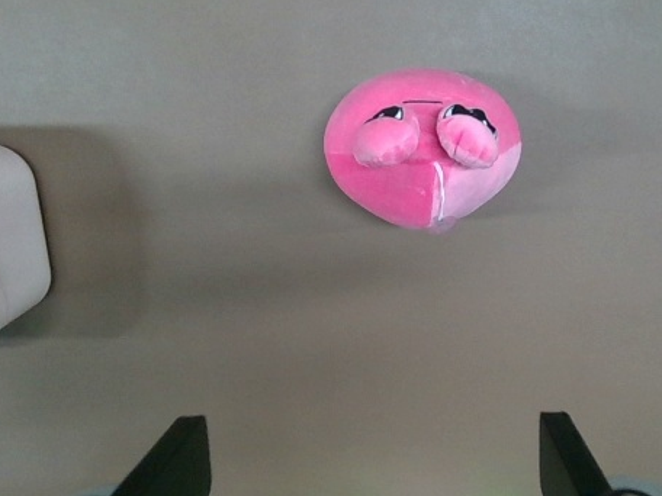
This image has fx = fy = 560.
| fingertip advance needed to reach the toy | 31cm |
| TCP centering move for the toy | 2cm to the right / 8cm up |
